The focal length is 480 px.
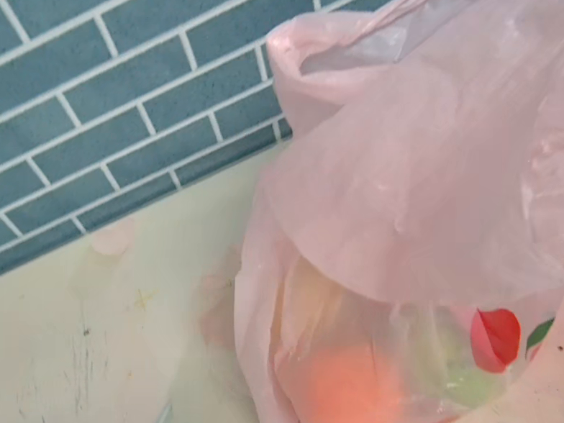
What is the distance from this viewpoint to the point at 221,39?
0.492m

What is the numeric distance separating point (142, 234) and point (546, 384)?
381 millimetres

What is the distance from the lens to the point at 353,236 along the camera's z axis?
209 millimetres

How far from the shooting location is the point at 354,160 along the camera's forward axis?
7.54 inches

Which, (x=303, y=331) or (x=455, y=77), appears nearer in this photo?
(x=455, y=77)

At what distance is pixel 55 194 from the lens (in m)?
0.521

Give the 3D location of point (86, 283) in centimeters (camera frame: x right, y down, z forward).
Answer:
(-20.5, 7.0, 48.1)

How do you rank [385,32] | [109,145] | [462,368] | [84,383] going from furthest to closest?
[109,145]
[84,383]
[462,368]
[385,32]

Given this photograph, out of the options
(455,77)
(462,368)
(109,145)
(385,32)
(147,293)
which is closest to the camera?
(455,77)

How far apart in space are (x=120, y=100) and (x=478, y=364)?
38.7cm

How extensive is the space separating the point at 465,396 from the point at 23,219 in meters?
0.474

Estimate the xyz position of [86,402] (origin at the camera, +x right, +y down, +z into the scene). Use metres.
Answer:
(-0.173, 0.156, 0.390)

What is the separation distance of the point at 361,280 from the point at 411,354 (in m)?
0.094

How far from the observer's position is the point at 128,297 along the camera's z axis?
1.497 feet

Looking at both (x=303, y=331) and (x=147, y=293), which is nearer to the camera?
(x=303, y=331)

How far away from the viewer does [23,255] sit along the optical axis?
54.9cm

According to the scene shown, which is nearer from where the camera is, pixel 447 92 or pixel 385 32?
pixel 447 92

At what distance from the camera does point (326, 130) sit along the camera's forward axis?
19.1 centimetres

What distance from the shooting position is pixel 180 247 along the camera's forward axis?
19.03 inches

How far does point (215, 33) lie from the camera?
487 mm

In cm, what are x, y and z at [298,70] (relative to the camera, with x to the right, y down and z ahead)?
(0.4, -4.9, 20.8)

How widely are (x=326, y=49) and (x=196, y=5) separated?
0.294 m

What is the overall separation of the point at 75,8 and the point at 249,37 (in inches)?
6.23
